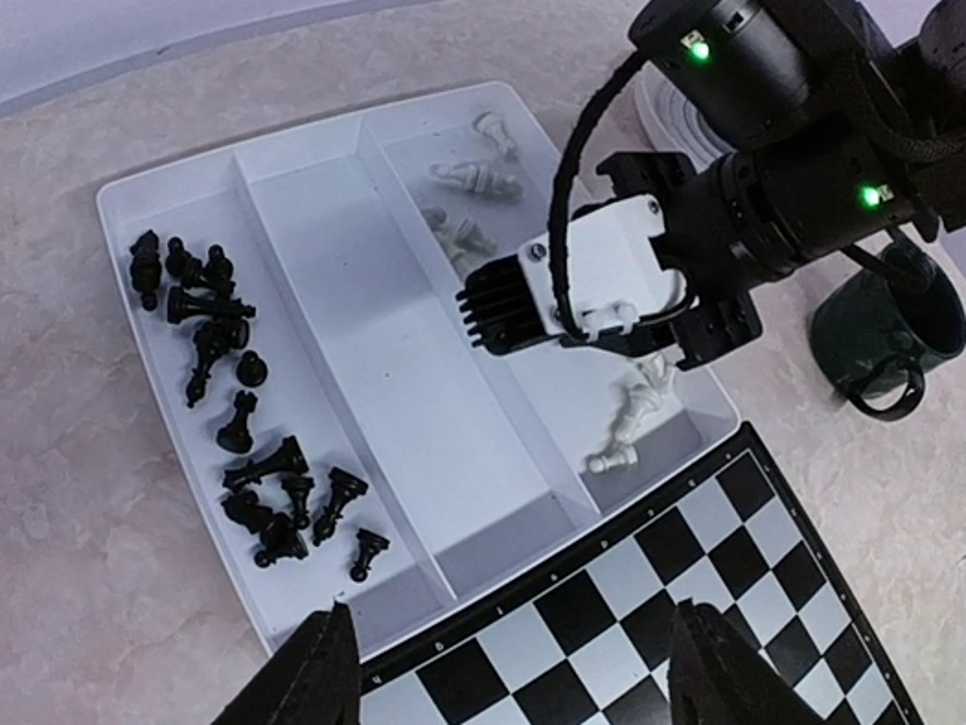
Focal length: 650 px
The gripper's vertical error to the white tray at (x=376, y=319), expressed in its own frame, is 0.064 m down.
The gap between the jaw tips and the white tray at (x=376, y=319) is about 0.263 m.
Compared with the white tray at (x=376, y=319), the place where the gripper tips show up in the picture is lower.
